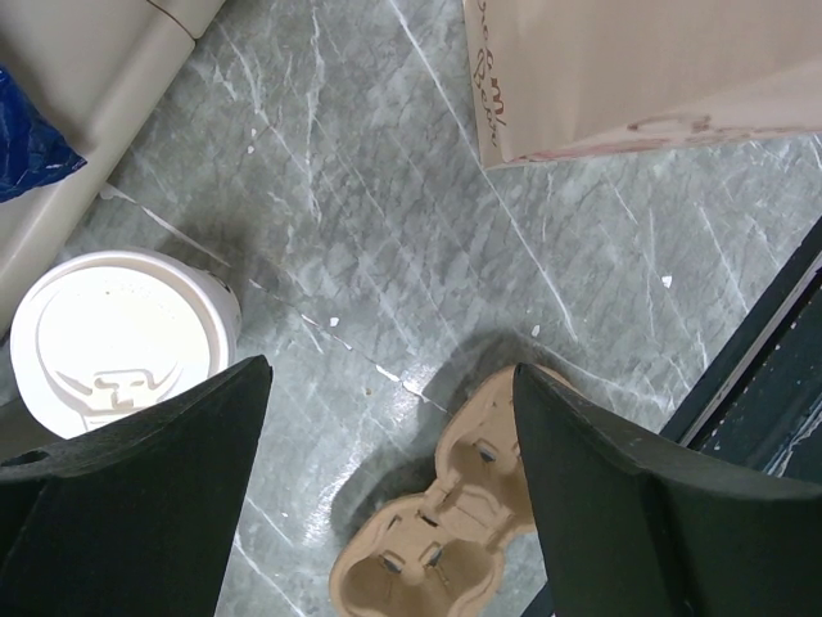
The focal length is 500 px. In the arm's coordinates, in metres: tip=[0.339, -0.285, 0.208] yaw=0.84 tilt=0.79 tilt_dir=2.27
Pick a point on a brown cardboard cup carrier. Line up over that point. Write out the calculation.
Brown cardboard cup carrier: pixel (427, 558)
Where the gripper would land: (362, 309)
Offset right in the image ≈ 0.048 m
Offset up in the image ≈ -0.185 m
Image right, in the arm's axes = (cos(yaw), sin(yaw)) = (cos(0.84), sin(0.84)) = (0.667, 0.745)
Image up, in the arm's axes = (-sin(yaw), cos(yaw)) = (-0.745, 0.667)
Move = offset right · image right + offset up · image up = 0.048 · (0.667, 0.745) + (-0.185) · (-0.745, 0.667) = (0.170, -0.088) m
Goal = tip + move = (0.339, -0.285) + (0.170, -0.088) = (0.509, -0.373) m
Length of the move = √(0.170² + (-0.088)²) = 0.191 m
Lined up to begin with (within 0.02 m)? 0.191 ≥ 0.02, so no
